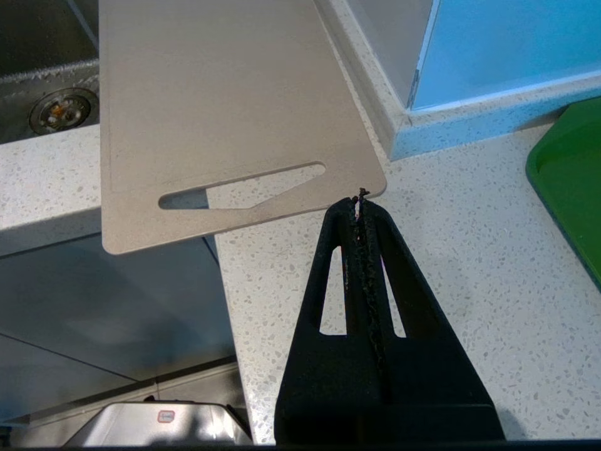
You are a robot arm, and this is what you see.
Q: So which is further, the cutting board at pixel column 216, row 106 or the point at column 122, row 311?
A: point at column 122, row 311
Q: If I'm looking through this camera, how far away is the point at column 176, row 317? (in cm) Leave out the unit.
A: 67.6
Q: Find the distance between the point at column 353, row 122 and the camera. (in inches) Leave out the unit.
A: 15.4
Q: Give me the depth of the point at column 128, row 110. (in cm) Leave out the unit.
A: 40.9
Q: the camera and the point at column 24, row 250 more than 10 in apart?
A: Yes
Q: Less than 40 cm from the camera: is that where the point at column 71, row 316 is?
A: No
